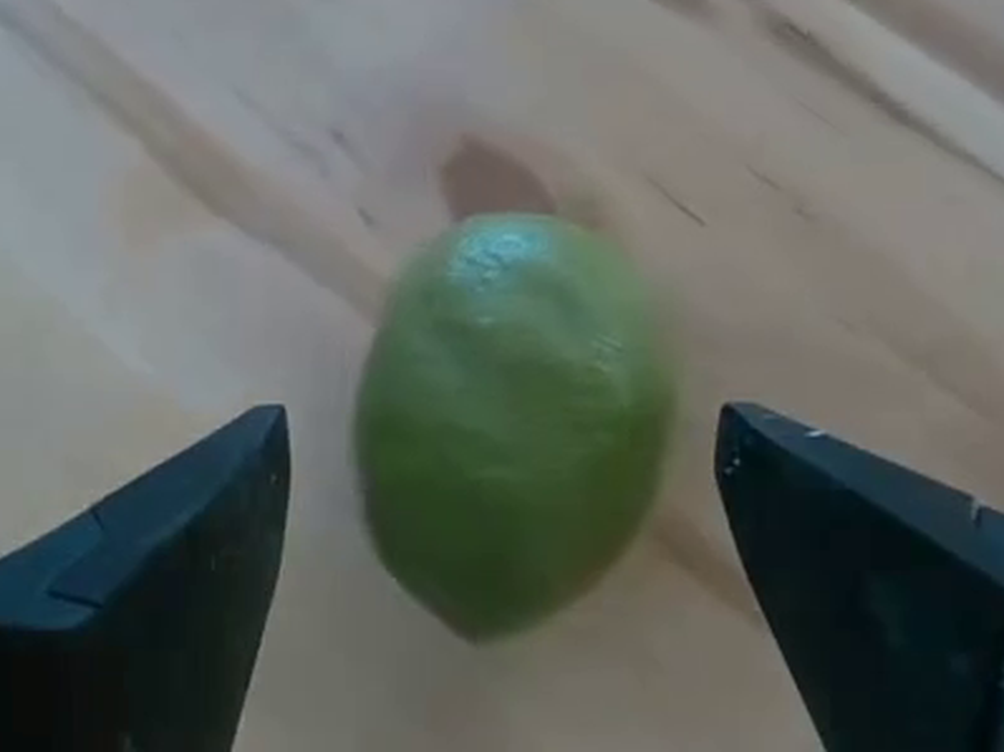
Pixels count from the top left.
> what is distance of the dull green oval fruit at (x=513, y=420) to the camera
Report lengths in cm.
Estimated at 11.3 cm.
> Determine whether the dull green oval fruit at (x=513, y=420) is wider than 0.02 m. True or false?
true
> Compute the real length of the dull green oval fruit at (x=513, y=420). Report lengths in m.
close to 0.063 m
